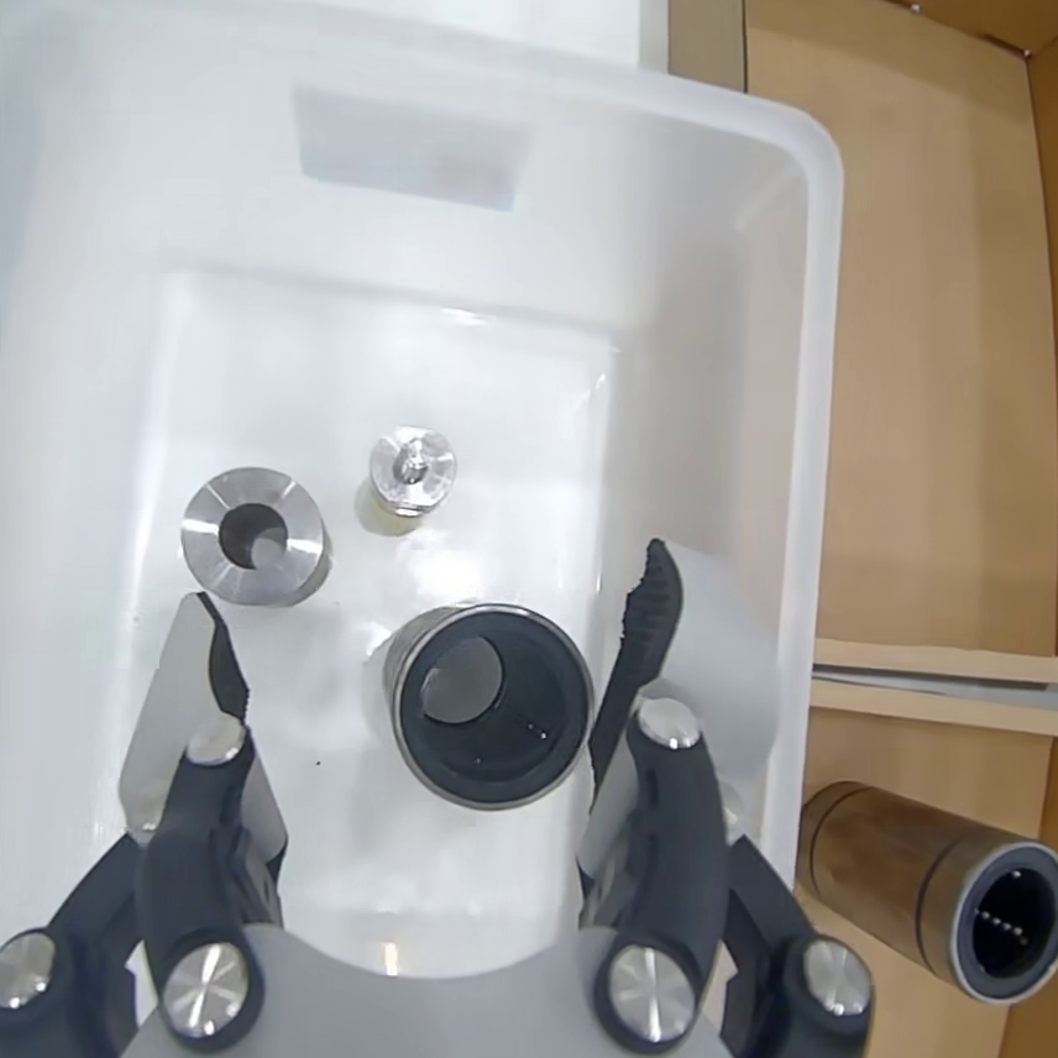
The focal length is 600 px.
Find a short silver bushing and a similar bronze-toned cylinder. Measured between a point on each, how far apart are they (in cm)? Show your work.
Short silver bushing: pixel (253, 537), depth ≈ 16.8 cm
Similar bronze-toned cylinder: pixel (935, 892), depth ≈ 16.9 cm
Gap in the image plane ≈ 22.8 cm
Depth gap = 16.9 − 16.8 = 0.1 cm
Total distance = √(gap in the image plane² + depth gap²) = √(22.8² + 0.1²) = 22.8 cm
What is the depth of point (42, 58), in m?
0.122
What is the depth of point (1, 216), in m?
0.131
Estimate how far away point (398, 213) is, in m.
0.175
